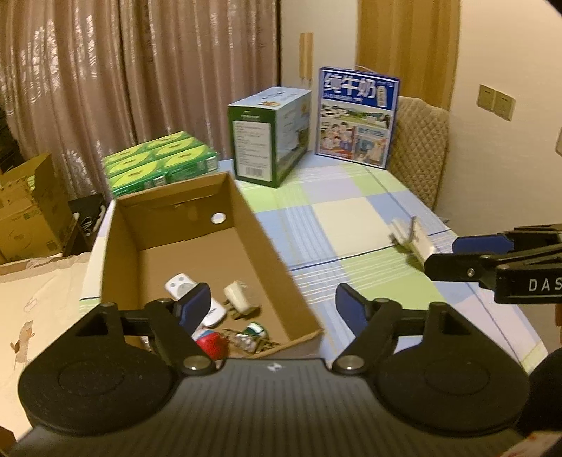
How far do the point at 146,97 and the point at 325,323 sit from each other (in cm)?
144.7

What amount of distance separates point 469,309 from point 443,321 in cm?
41.6

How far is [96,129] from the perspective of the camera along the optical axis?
1249 millimetres

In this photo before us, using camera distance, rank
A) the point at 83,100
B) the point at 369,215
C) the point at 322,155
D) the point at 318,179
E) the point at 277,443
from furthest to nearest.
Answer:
the point at 83,100
the point at 322,155
the point at 318,179
the point at 369,215
the point at 277,443

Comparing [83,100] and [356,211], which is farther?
[83,100]

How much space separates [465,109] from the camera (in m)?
0.78

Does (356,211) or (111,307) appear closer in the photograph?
(111,307)

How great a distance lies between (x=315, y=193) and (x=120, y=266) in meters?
0.47

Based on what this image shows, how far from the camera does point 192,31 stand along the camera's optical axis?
1.10 metres

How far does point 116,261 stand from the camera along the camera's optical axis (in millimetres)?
328

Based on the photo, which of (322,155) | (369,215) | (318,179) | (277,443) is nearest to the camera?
(277,443)

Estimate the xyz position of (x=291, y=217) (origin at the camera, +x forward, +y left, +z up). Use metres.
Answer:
(0.567, -0.036, 0.012)

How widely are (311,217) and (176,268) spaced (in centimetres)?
29.6

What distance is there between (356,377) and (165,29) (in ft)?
5.30

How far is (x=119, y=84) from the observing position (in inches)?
44.40

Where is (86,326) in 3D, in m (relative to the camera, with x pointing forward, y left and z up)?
(0.068, 0.065, -0.036)

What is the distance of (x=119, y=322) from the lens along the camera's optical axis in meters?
0.07

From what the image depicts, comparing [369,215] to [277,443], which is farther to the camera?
[369,215]

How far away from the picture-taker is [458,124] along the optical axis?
0.84 metres

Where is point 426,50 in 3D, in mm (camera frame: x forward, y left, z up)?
(683, -554, 627)

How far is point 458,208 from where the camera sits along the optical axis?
0.94 metres

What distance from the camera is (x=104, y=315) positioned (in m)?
0.08

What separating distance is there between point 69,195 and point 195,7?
1.45 metres
